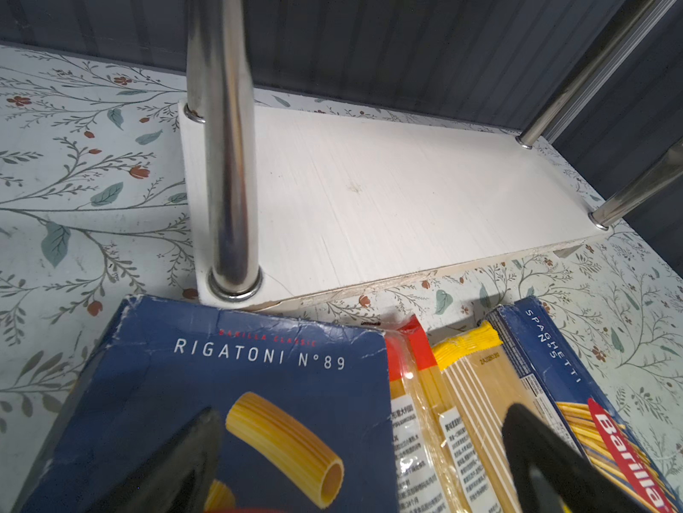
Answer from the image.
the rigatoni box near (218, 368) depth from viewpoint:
15 cm
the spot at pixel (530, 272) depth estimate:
37 cm
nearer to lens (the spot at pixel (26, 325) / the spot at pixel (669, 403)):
The spot at pixel (26, 325)
